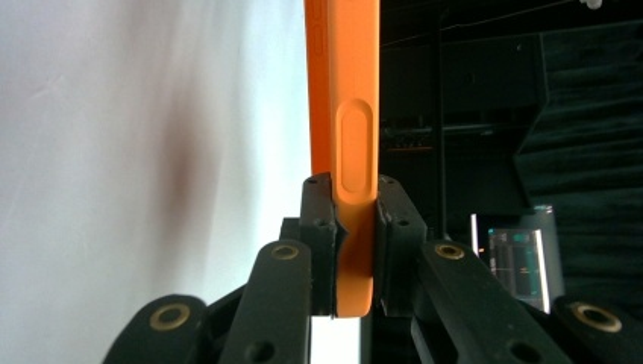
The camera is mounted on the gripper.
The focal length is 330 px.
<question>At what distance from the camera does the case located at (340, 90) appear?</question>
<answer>around 7.9 cm</answer>
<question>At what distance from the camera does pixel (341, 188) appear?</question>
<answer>around 8.5 cm</answer>
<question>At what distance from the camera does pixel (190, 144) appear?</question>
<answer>around 14.5 cm</answer>
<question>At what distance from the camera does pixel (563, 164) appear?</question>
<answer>around 201.6 cm</answer>
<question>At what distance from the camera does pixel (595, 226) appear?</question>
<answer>around 201.5 cm</answer>
